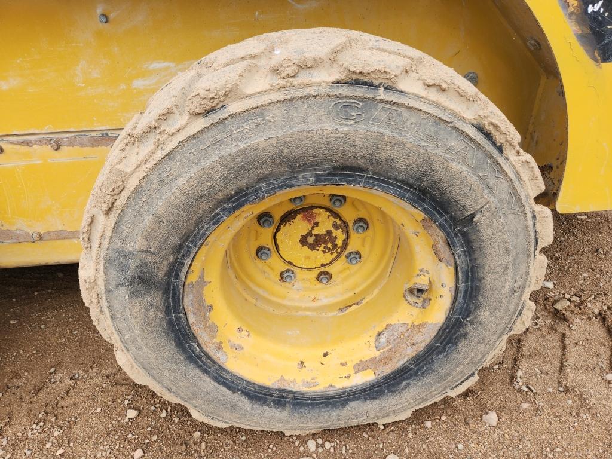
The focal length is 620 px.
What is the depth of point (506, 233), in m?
1.099
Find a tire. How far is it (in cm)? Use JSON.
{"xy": [288, 146], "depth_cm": 100.4}
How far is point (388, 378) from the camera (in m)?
1.233
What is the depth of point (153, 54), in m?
1.250
